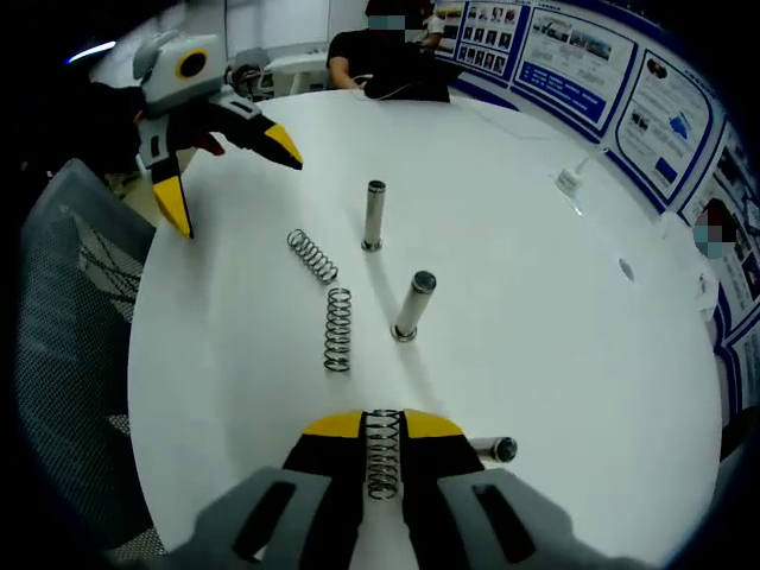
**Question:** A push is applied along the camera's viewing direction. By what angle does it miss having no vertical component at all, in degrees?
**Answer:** about 56 deg

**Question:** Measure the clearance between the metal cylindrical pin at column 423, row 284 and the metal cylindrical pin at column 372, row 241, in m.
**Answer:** about 0.06 meters

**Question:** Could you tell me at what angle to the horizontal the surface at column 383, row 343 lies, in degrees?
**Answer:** about 0 deg

